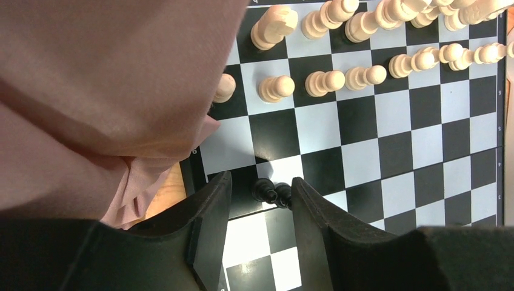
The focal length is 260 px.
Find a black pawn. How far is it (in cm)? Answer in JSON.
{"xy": [263, 188], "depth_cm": 16.5}
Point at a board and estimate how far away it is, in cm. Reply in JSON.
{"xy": [393, 145], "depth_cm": 19.9}
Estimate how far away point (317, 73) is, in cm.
16.6
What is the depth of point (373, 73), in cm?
15.6
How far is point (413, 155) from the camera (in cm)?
20.5
